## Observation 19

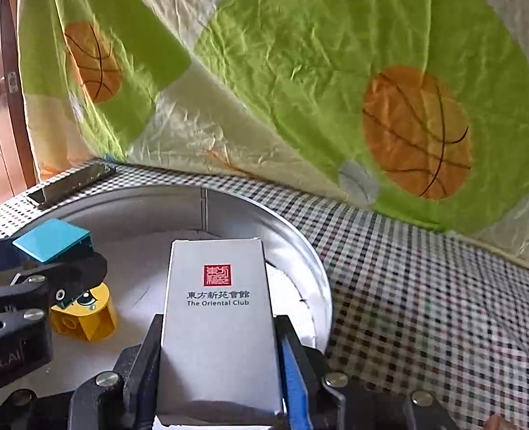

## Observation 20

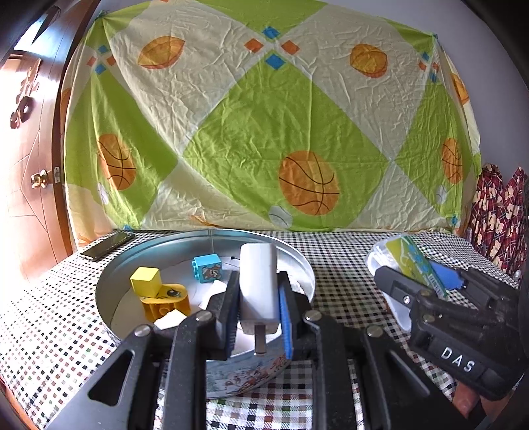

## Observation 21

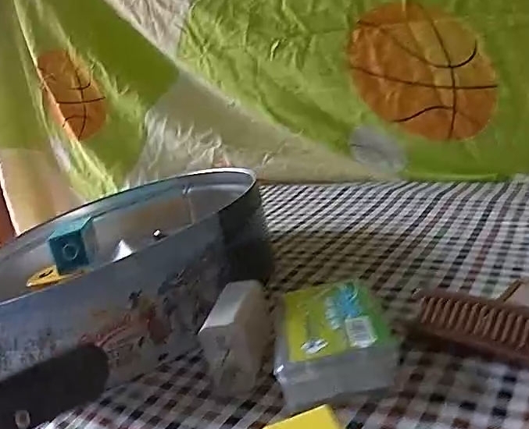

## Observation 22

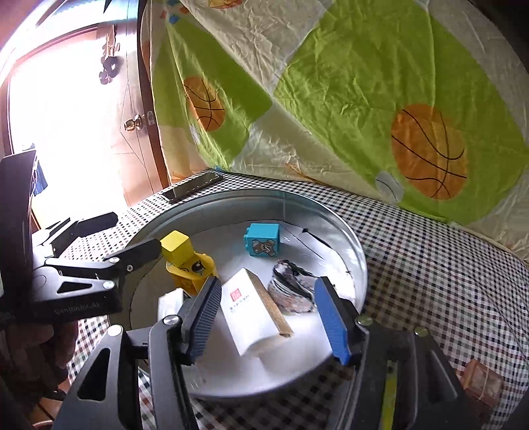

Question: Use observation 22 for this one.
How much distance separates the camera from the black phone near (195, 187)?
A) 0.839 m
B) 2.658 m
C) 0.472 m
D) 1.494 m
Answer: C

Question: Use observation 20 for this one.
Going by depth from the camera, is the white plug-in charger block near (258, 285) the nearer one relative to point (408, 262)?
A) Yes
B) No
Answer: A

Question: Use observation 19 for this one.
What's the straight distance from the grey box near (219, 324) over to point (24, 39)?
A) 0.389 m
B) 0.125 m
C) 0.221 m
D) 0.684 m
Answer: D

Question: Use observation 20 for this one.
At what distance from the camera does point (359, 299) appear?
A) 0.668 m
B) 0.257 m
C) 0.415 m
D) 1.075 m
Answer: B

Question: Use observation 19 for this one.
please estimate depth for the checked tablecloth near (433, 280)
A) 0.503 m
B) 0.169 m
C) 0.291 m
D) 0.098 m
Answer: C

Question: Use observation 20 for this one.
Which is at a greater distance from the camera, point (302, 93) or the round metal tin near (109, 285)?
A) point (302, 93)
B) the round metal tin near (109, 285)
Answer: A

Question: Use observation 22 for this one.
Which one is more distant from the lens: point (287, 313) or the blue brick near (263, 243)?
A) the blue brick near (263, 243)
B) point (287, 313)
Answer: A

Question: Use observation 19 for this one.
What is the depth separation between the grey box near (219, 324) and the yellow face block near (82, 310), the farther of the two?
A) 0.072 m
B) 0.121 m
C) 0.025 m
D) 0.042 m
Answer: A

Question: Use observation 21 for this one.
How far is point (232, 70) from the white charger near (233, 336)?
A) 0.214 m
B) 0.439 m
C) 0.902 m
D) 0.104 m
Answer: B

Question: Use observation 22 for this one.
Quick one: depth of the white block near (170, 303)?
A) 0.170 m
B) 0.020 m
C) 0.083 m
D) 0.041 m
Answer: A

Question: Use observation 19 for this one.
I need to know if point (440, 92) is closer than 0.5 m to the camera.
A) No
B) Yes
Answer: B

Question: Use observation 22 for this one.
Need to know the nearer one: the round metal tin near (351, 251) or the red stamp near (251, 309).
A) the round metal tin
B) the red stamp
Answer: B

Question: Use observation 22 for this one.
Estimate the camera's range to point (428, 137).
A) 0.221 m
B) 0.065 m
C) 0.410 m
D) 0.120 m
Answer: A

